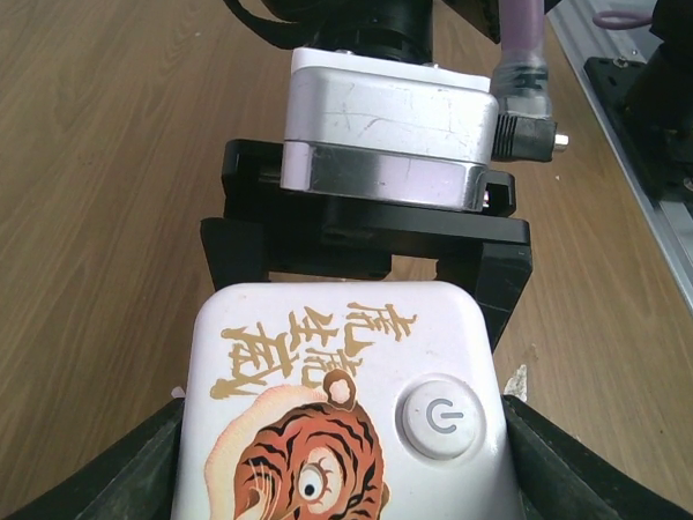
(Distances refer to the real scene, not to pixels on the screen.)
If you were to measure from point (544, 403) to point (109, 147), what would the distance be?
1.154ft

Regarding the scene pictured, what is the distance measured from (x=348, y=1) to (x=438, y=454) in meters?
0.164

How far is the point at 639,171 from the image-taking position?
390mm

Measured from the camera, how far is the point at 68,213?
0.305 metres

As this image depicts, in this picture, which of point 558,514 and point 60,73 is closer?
point 558,514

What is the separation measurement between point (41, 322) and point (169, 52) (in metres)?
0.288

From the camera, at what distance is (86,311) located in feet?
0.867

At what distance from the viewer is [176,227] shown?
0.307 meters

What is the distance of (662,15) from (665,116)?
0.273 ft

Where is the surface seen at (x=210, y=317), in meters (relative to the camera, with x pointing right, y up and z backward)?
(-0.025, -0.011, -0.083)

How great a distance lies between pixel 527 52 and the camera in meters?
0.095

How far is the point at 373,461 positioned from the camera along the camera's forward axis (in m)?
0.067

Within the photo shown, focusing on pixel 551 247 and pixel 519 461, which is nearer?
pixel 519 461

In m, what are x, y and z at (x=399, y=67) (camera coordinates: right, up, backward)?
(0.010, 0.036, -0.084)

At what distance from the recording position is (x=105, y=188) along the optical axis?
1.053ft

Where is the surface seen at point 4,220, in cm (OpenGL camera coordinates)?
(-22.6, 2.6, -29.6)

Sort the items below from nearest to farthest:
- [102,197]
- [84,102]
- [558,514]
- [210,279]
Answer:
[558,514]
[210,279]
[102,197]
[84,102]

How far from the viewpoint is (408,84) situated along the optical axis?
0.274 ft

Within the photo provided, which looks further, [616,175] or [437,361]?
[616,175]

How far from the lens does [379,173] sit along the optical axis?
0.283 feet

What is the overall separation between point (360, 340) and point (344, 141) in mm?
37

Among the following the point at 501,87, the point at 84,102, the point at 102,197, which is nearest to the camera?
the point at 501,87

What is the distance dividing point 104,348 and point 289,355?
217 millimetres
